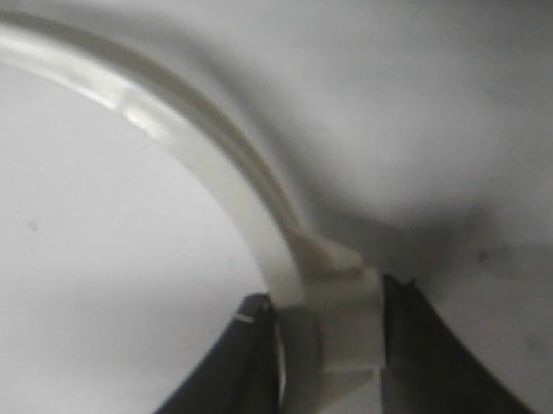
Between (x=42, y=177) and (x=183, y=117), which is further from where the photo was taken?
(x=42, y=177)

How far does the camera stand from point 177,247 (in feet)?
0.461

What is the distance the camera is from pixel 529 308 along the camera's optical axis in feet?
0.424

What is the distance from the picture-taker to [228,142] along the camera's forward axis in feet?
0.367

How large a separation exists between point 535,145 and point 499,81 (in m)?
0.014

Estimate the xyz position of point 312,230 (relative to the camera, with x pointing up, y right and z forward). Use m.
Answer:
(-0.005, 0.007, 0.133)

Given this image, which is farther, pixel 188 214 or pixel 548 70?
pixel 188 214

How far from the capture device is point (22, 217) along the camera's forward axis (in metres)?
0.146

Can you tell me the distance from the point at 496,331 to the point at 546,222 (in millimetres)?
24

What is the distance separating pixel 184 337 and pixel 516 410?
8.4 cm

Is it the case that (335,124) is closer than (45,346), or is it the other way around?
(335,124)

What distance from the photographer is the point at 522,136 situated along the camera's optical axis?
120 mm

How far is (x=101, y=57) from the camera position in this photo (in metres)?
0.105

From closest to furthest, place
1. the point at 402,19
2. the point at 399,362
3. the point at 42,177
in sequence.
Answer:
1. the point at 399,362
2. the point at 402,19
3. the point at 42,177

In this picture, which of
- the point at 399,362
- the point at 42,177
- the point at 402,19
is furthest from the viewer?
the point at 42,177

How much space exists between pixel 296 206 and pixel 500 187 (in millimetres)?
39

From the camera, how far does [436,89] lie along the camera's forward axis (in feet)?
0.395

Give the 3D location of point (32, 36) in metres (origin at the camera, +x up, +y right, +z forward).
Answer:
(0.026, -0.037, 0.104)

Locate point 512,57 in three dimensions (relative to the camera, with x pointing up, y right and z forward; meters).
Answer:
(0.027, 0.042, 0.116)

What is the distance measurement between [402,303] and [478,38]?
0.049 meters

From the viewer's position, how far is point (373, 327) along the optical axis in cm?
11.2

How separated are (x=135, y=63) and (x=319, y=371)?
0.060 metres

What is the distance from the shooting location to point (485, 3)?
114 mm
